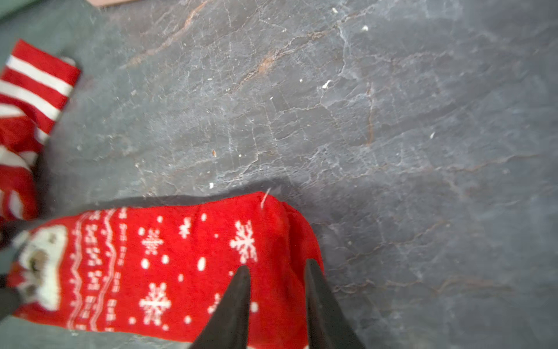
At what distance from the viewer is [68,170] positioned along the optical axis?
0.728ft

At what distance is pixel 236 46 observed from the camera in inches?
7.07

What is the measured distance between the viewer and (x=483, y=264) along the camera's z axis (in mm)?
99

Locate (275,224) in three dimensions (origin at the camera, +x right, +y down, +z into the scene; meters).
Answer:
(0.001, 0.030, 0.115)

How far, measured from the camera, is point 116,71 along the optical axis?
23.0 cm

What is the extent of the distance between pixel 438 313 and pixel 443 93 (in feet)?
0.38

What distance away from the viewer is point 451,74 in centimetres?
12.0

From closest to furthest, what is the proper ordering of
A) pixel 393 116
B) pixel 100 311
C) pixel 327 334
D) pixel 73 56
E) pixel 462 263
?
1. pixel 327 334
2. pixel 462 263
3. pixel 393 116
4. pixel 100 311
5. pixel 73 56

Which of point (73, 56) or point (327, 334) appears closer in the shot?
point (327, 334)

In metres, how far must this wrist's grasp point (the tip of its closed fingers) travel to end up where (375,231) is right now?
0.07

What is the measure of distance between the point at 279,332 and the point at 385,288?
6.3 centimetres

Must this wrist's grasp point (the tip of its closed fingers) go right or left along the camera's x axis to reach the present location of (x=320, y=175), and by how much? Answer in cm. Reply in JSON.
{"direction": "right", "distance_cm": 3.1}

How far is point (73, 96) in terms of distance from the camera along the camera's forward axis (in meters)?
0.25

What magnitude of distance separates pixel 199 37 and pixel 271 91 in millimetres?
105

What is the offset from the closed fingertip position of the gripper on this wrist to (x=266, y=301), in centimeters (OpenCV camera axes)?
(-0.5, 1.6, 1.0)

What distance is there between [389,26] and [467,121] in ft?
0.26

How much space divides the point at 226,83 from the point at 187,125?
0.166 ft

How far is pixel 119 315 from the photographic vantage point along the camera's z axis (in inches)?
5.65

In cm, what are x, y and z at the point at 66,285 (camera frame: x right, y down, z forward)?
(-16.7, 8.7, 15.7)

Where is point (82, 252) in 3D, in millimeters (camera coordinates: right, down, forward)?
(-157, 64, 159)

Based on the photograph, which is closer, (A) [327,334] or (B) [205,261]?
(A) [327,334]

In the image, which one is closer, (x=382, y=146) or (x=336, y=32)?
(x=382, y=146)

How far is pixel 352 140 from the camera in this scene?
5.15 inches

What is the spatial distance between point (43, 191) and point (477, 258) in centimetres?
39.9

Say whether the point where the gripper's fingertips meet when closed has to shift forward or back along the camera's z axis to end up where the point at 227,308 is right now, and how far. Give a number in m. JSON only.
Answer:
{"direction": "back", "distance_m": 0.023}

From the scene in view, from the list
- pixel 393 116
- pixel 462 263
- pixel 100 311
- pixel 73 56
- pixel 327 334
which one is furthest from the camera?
pixel 73 56

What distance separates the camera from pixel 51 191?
0.736 ft
